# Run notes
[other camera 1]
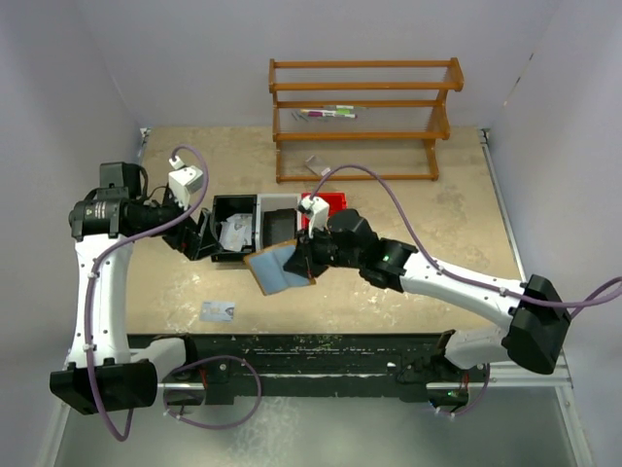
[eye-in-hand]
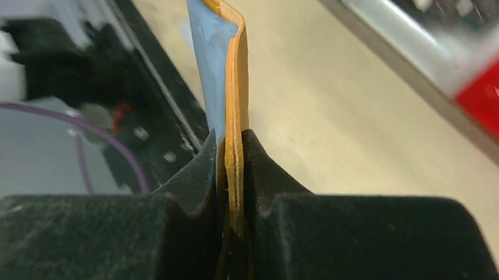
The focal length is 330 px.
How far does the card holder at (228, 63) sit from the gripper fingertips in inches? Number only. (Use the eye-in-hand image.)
1.8
